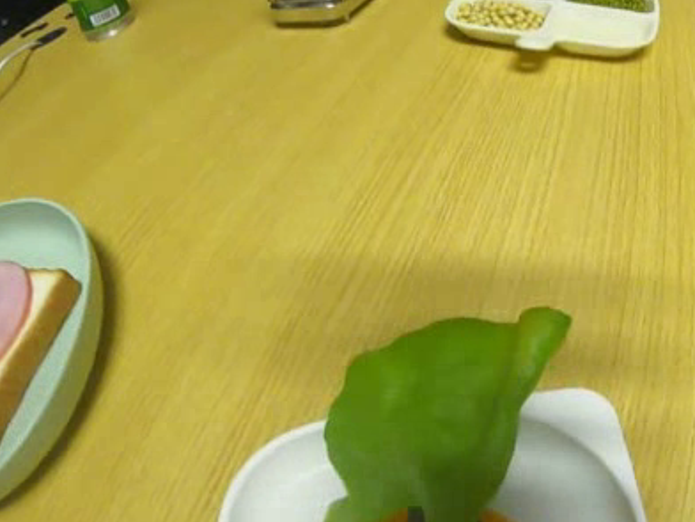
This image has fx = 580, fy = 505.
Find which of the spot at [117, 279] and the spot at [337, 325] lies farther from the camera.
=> The spot at [117, 279]
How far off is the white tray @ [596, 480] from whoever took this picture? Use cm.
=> 17 centimetres
